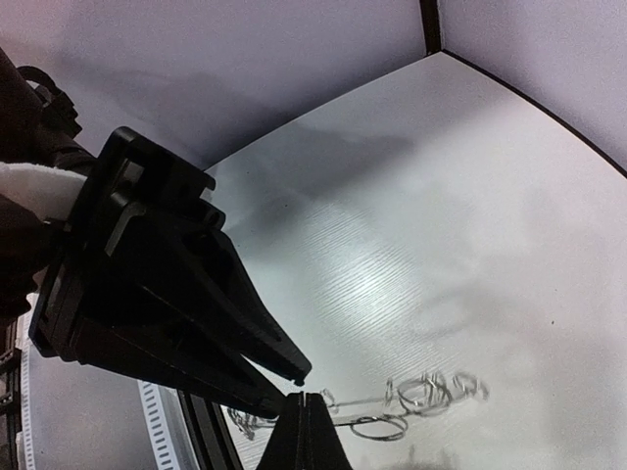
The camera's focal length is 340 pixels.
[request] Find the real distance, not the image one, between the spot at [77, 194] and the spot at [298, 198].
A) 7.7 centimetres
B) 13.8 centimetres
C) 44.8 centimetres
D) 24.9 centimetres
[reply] C
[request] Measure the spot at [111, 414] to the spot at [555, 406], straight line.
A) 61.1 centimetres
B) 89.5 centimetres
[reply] A
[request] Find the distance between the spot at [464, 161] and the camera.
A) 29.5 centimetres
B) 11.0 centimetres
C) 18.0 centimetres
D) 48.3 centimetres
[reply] D
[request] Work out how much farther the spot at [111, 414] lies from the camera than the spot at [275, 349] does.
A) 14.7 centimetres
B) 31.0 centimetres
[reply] B
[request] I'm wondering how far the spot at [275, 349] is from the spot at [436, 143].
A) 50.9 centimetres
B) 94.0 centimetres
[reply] A
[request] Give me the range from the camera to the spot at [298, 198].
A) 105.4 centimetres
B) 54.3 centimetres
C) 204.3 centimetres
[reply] B
